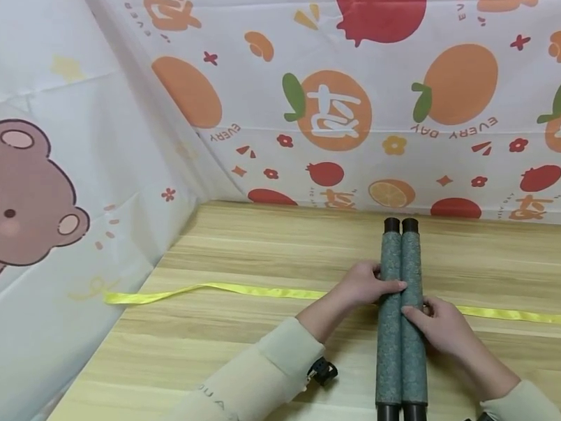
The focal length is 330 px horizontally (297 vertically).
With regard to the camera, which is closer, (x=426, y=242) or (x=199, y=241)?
(x=426, y=242)

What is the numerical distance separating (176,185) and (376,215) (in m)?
0.407

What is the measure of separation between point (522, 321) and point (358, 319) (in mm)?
284

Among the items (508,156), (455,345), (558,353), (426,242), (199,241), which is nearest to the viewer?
(455,345)

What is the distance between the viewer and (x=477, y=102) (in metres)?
0.463

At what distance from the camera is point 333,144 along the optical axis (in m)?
0.594

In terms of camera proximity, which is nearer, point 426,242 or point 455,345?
point 455,345

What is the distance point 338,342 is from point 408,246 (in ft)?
0.700

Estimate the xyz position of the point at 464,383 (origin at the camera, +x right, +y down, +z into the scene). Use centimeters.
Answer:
(25.6, 27.4, 41.0)

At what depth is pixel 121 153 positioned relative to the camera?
0.574 meters

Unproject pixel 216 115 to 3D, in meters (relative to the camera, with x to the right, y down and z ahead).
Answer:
(-0.104, -0.178, 0.614)

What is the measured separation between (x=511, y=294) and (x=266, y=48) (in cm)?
59.9

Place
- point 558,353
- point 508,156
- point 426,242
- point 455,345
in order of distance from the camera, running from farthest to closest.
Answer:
point 426,242
point 508,156
point 558,353
point 455,345

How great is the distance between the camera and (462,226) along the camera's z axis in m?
0.654

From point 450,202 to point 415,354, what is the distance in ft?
1.236

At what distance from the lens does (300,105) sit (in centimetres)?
54.8

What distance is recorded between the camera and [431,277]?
1.869 ft

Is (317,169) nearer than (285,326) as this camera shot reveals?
No

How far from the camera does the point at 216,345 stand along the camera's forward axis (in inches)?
21.44

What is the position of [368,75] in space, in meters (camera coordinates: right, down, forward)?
(0.129, -0.222, 0.481)

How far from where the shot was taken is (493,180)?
57.5 centimetres

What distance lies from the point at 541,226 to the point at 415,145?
0.385m

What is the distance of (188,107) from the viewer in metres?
0.619
